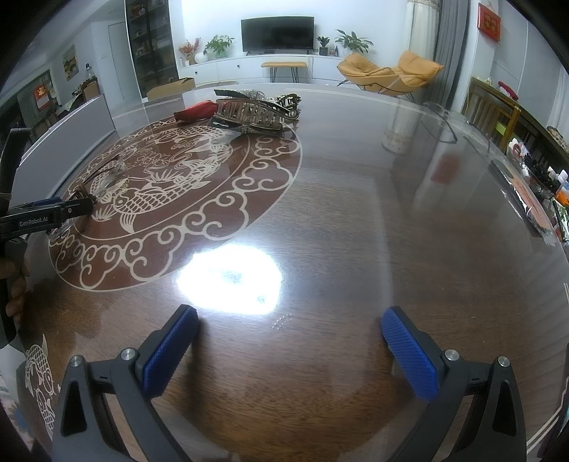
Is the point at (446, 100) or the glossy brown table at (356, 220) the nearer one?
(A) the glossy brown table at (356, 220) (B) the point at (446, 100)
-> A
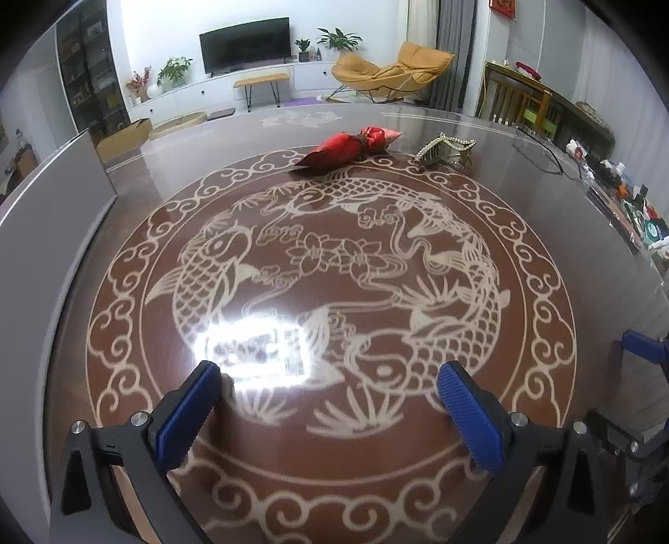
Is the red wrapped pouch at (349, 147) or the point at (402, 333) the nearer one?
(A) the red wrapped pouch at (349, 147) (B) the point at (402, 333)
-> B
